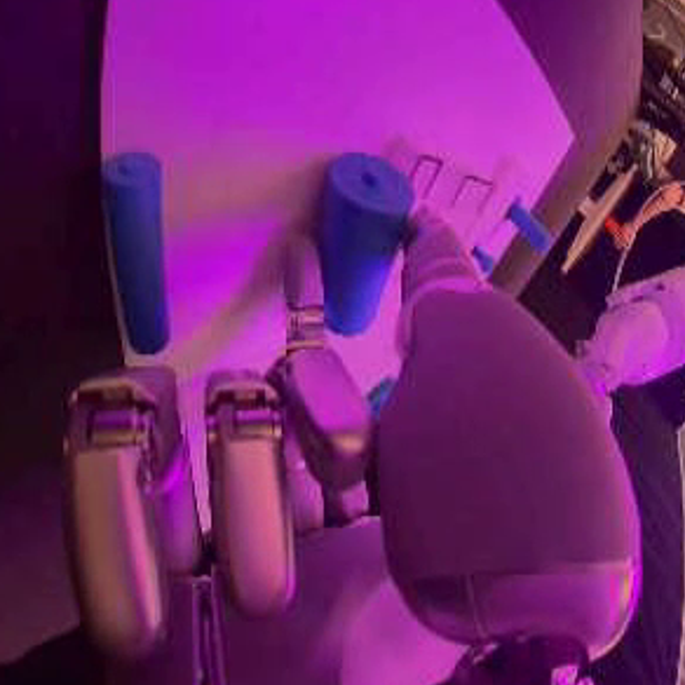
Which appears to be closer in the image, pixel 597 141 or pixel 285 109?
pixel 285 109

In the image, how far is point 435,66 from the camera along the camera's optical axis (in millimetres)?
105

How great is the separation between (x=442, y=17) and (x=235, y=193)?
3.60 inches

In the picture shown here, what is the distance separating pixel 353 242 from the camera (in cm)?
10.8

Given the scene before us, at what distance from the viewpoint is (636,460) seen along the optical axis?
4.429ft

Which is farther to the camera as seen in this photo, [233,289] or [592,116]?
[592,116]

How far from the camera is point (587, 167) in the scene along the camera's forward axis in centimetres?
38.1

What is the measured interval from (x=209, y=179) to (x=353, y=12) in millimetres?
59

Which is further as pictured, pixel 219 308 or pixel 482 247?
pixel 482 247

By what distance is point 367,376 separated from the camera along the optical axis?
11.69 inches

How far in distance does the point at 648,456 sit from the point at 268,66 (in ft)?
8.22

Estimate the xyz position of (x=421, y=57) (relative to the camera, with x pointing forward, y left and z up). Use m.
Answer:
(0.098, -0.028, 0.087)

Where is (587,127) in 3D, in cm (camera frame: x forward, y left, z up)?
(26.4, -28.2, 20.3)

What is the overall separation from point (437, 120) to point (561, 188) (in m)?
0.35

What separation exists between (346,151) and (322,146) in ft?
0.04

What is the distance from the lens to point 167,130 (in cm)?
6.8

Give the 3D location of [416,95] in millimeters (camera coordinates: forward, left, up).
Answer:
(110, -28, 80)

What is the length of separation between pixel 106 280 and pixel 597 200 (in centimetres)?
178.4

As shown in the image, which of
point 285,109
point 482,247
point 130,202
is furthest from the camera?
point 482,247

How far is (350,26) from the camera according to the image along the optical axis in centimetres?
7.7

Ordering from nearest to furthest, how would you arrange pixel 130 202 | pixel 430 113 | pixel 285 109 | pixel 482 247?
1. pixel 130 202
2. pixel 285 109
3. pixel 430 113
4. pixel 482 247

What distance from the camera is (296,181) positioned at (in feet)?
0.35

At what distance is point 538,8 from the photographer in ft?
0.35
